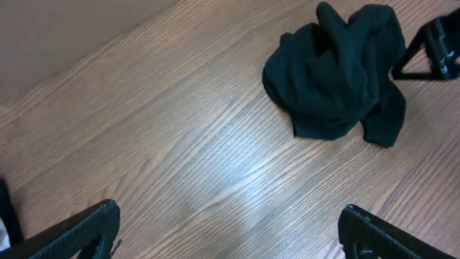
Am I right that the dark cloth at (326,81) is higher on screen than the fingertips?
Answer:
yes
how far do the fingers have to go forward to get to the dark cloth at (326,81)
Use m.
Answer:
0.303 m
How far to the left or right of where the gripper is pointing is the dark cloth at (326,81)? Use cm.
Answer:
right: 15.5 cm
